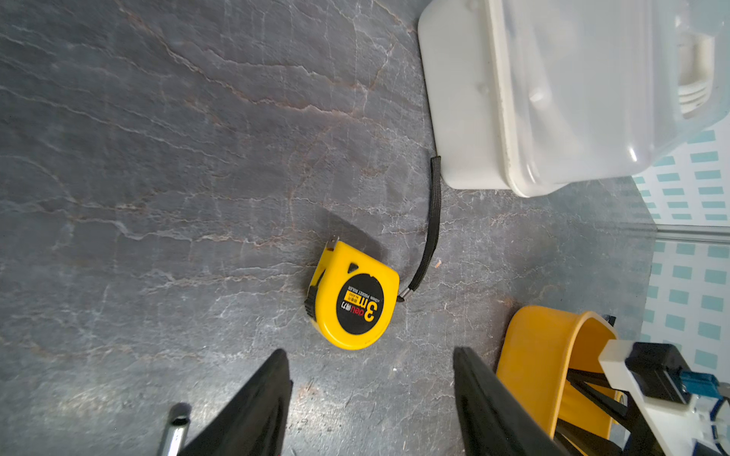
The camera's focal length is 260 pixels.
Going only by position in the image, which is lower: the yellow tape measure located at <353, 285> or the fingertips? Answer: the fingertips
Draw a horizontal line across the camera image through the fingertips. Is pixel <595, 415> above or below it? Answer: below
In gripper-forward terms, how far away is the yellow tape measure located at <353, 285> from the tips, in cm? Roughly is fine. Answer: about 6 centimetres
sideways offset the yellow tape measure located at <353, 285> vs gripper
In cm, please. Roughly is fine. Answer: left by 1 centimetre
